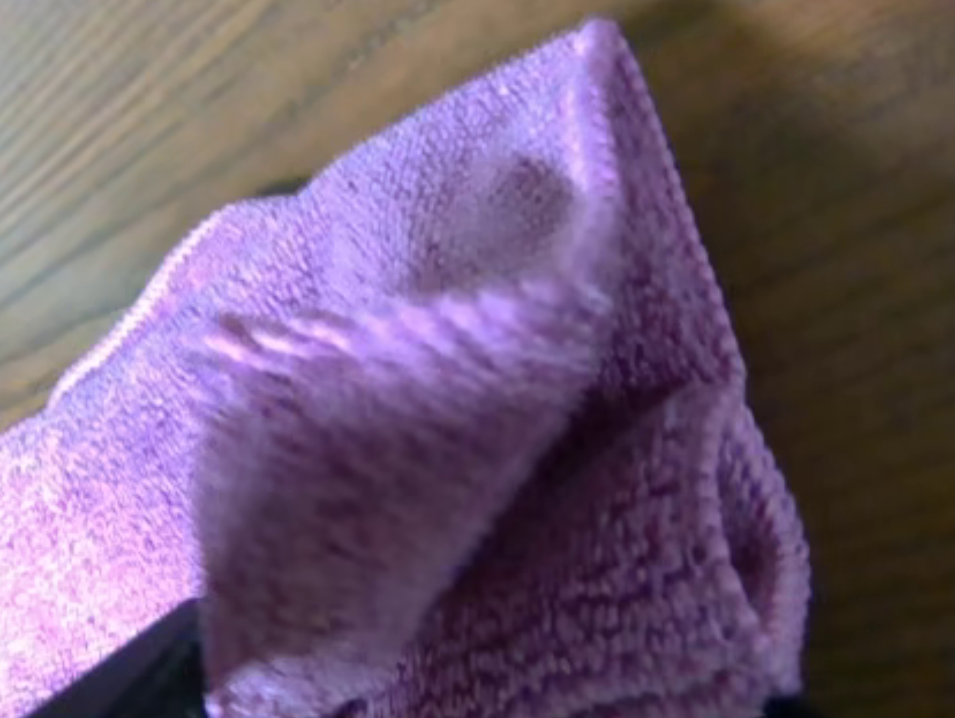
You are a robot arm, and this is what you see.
| approach-axis distance from fingertips to the cloth near column 397, row 437 | 8 mm. |
| sideways and up-down TCP shift to the cloth near column 397, row 437 | Left: 4 mm; up: 28 mm. |
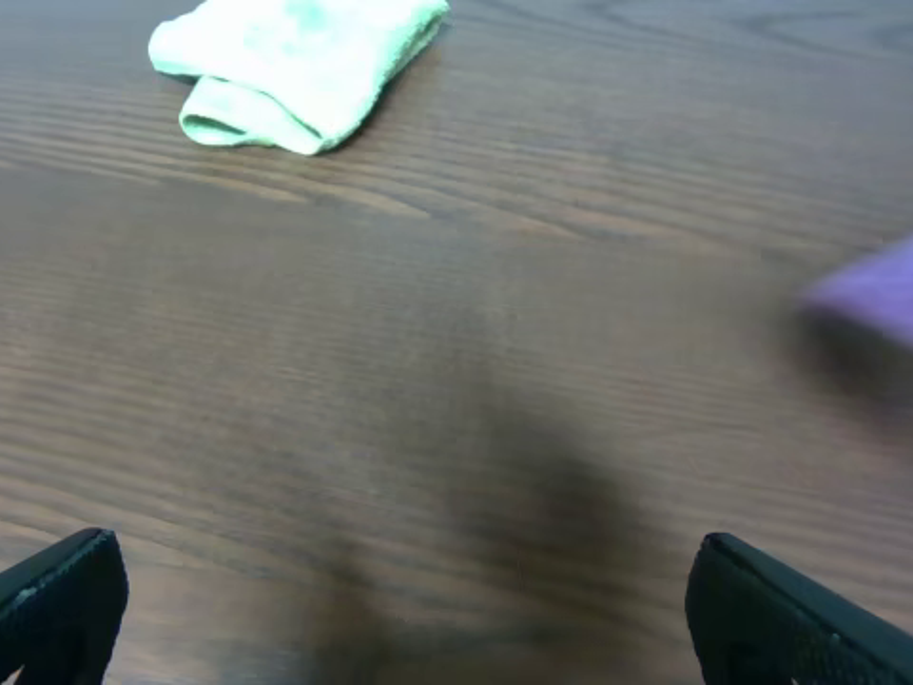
| approach-axis distance from fingertips to the cloth near column 295, row 59 | 298 mm. |
| sideways and up-down TCP shift to the cloth near column 295, row 59 | Left: 57 mm; up: 63 mm. |
